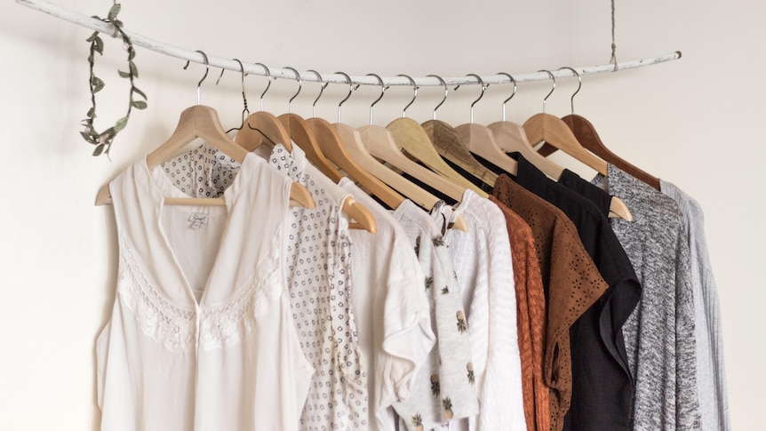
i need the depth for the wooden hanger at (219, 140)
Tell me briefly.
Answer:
That's 2.14 m.
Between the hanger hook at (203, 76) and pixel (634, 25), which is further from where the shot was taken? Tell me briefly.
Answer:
Pixel (634, 25) lies farther out.
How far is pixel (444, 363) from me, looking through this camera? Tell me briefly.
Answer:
Roughly 2.04 m.
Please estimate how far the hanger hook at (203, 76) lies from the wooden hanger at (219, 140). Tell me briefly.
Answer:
Looks like 0.22 m.
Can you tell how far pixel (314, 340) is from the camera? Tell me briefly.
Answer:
The camera is 2.06 m from pixel (314, 340).
